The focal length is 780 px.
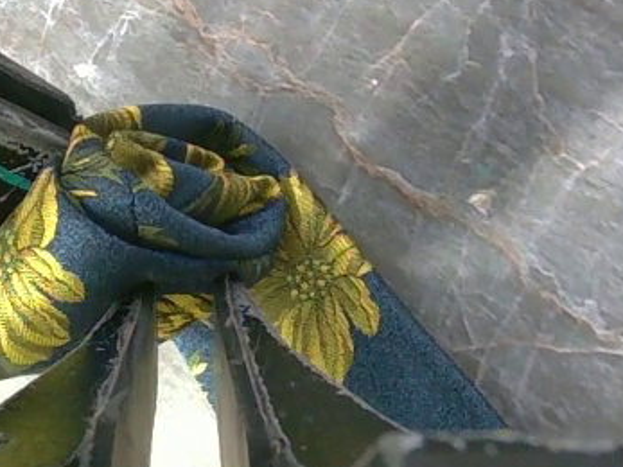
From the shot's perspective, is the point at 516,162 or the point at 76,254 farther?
the point at 516,162

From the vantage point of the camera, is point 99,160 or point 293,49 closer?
point 99,160

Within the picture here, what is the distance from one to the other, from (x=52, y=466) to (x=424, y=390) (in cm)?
9.0

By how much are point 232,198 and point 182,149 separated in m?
0.012

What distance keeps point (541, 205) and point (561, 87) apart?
2.1cm

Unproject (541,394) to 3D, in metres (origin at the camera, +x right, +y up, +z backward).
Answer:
(0.039, -0.028, -0.142)

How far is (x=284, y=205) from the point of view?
0.150m

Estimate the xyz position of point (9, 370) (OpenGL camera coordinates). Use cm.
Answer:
(-5.1, -2.3, -12.5)

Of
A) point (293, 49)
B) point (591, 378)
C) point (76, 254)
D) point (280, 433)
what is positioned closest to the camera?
point (280, 433)

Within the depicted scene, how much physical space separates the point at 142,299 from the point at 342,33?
0.070 m

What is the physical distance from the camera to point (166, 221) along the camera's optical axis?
0.122 m

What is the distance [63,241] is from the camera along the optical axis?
0.384ft

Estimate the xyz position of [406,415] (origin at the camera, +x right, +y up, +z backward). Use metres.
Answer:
(0.016, -0.032, -0.141)

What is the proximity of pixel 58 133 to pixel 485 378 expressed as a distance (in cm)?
8.8

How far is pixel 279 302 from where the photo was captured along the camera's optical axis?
0.481ft

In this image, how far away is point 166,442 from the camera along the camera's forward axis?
0.593 ft

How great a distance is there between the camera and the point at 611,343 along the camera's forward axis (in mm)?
137

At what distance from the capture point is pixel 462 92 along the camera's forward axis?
148mm

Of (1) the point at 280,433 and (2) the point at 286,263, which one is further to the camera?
(2) the point at 286,263

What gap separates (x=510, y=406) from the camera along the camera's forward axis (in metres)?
0.144

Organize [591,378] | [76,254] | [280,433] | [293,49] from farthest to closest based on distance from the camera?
[293,49] > [591,378] > [76,254] > [280,433]

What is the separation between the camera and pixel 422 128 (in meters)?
0.151
